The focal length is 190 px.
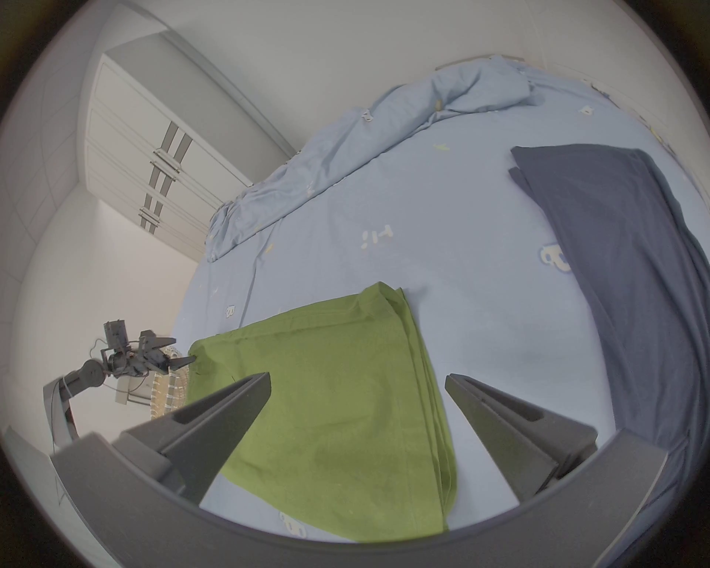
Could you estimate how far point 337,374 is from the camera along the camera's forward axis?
19.3 centimetres

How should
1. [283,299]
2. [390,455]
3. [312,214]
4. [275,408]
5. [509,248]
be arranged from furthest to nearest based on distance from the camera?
[312,214] → [283,299] → [275,408] → [509,248] → [390,455]

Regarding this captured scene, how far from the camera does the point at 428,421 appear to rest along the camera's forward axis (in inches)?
5.14

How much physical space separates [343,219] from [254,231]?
397 millimetres

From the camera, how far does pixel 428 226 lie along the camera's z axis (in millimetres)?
228

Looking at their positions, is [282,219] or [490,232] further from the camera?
[282,219]

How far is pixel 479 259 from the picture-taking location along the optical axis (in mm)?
175

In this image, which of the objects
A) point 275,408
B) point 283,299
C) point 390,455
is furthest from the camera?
point 283,299

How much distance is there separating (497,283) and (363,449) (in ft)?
0.651

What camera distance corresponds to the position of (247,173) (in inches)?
38.55

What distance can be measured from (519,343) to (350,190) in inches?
14.79

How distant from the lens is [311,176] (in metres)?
0.445

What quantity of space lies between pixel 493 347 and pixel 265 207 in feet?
2.143

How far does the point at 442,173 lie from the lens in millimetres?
258

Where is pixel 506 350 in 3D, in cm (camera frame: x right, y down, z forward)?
(12.8, 5.5, 12.9)

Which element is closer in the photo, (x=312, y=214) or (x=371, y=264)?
(x=371, y=264)

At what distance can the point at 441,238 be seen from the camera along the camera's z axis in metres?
0.210

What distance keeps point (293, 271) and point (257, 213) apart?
1.258ft

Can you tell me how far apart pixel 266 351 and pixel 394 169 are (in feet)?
1.269

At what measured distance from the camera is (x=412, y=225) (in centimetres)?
24.2

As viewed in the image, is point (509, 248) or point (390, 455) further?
point (509, 248)

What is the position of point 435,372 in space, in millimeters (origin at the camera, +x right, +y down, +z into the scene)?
(73, 78, 153)

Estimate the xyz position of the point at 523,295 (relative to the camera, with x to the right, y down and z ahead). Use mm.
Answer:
(153, 10, 137)
